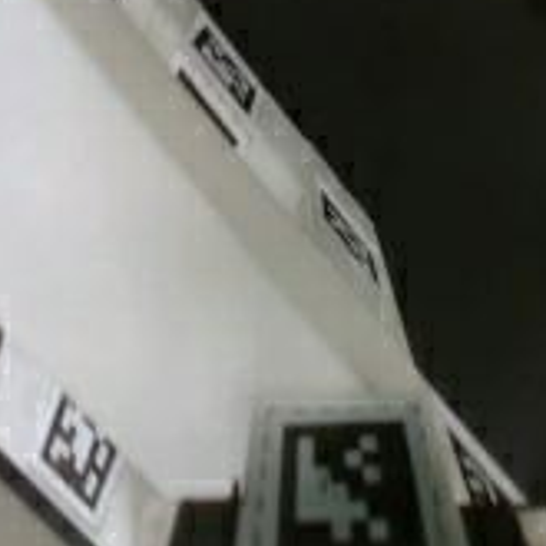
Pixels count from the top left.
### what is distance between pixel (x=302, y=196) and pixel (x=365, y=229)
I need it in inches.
Between pixel (x=302, y=196) and pixel (x=365, y=229), the distance is 1.3 inches.

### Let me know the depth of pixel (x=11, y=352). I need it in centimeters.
Pixel (x=11, y=352) sits 17.0 centimeters from the camera.

